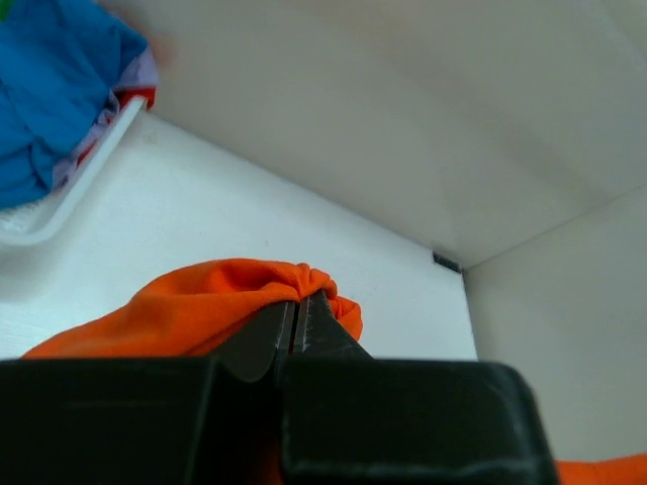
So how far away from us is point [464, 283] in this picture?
That's 106.6 cm.
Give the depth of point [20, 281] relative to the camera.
46.9 cm.
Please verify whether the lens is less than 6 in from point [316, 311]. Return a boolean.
True
